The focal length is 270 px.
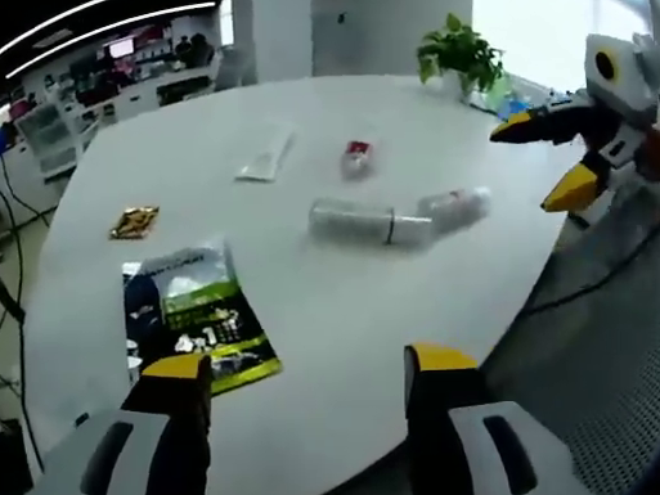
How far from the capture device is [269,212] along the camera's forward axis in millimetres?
306

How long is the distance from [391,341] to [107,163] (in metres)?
0.634

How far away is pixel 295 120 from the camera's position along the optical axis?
57.2 cm

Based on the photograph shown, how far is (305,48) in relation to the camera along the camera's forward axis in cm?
240.9

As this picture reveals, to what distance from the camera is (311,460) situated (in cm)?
12.9

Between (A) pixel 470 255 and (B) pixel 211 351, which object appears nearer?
(B) pixel 211 351

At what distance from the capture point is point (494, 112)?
30.94 inches

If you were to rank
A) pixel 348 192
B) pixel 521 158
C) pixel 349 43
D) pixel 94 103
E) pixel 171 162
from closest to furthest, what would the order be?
1. pixel 348 192
2. pixel 171 162
3. pixel 521 158
4. pixel 94 103
5. pixel 349 43

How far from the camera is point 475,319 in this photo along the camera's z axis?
0.677 feet

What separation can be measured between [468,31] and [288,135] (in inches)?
39.13

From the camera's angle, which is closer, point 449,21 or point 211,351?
point 211,351

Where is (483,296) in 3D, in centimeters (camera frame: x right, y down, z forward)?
(14.3, 4.7, 22.3)

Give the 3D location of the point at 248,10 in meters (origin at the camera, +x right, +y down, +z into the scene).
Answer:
(-0.761, -2.358, 1.870)

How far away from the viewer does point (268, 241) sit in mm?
271

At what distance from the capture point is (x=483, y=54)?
2.478 ft

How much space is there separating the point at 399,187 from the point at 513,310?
0.721 feet

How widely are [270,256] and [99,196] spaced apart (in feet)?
1.156

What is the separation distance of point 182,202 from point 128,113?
2103mm

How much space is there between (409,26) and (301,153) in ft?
8.913

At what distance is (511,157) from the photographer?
484 mm

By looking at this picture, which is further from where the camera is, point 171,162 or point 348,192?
point 171,162

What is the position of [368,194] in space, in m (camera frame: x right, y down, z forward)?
(0.049, -0.066, 0.339)

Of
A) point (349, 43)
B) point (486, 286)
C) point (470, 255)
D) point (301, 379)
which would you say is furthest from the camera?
point (349, 43)
